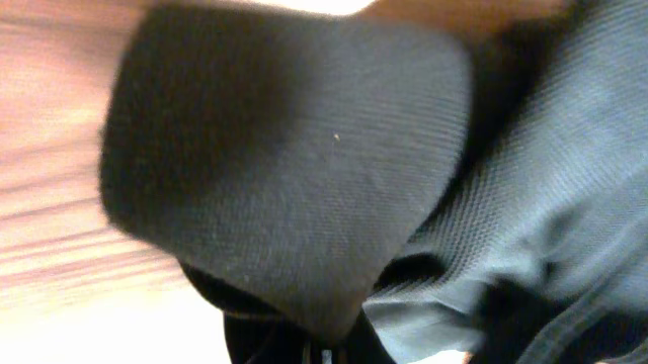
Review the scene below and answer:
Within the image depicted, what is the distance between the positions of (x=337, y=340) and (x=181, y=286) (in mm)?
88

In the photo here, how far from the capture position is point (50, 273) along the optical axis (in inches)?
4.31

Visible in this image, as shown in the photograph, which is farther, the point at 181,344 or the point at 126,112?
the point at 181,344

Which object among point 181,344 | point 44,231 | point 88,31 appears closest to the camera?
point 88,31

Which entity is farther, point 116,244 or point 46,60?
point 116,244

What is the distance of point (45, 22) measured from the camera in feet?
0.241

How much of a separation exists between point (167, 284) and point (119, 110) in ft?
0.231

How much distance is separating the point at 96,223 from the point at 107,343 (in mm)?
64

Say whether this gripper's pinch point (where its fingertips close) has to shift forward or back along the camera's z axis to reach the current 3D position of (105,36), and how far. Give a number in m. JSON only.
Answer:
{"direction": "back", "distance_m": 0.017}

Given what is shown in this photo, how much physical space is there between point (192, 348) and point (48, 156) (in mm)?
106

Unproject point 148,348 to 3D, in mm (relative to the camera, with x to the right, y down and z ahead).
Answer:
(-78, 73, 143)

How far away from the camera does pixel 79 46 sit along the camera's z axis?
0.078m

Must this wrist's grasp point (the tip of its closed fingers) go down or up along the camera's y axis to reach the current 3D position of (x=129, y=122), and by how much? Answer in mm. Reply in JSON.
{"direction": "up", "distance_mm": 50}

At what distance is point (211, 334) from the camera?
14.8 cm

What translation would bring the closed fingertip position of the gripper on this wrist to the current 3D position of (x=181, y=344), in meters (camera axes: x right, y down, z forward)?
(-0.064, 0.039, 0.052)

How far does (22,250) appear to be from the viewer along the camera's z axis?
0.102 meters

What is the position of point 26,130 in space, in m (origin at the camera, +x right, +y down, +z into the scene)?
(-0.078, -0.014, 0.084)

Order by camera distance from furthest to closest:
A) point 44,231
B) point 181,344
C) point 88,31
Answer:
point 181,344
point 44,231
point 88,31

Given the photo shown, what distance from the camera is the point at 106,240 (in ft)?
0.355

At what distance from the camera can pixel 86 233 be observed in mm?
105

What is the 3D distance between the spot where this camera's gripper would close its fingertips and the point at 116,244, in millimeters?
72

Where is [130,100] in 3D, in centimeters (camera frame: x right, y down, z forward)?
(-5.2, -2.2, 8.6)

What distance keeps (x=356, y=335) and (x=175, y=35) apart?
0.082 metres

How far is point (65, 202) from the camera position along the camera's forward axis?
9.7 cm

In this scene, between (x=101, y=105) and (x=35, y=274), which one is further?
(x=35, y=274)

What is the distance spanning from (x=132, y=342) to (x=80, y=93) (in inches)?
4.24

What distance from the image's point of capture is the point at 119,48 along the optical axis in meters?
0.080
